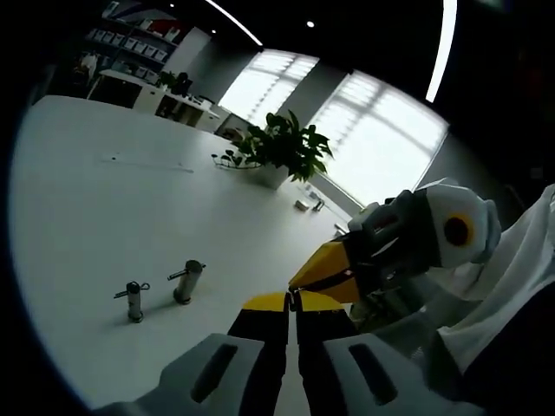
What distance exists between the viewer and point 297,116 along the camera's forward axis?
260.5 centimetres

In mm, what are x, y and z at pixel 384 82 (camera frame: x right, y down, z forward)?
(1463, -1979, 2017)

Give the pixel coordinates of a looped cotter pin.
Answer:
[143,287]

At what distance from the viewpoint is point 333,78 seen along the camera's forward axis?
91.92 inches

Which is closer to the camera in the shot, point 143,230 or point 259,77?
point 143,230

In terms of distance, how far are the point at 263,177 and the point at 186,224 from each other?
56.4 centimetres

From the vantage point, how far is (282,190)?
968 mm

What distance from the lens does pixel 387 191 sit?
2158 mm

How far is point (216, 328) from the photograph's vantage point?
0.181 metres

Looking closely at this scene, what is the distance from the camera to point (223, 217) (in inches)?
16.05

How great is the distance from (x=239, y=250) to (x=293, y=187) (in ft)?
2.975

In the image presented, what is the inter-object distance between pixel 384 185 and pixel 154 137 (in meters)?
2.418

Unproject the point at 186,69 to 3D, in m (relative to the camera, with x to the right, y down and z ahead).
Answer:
(-2.840, -3.899, 3.286)

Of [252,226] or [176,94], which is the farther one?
[176,94]

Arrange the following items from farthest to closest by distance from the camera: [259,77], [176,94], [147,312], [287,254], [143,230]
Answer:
1. [259,77]
2. [176,94]
3. [287,254]
4. [143,230]
5. [147,312]

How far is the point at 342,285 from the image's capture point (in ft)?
0.411

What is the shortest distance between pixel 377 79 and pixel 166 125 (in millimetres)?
2927

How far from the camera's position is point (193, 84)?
3.837 metres
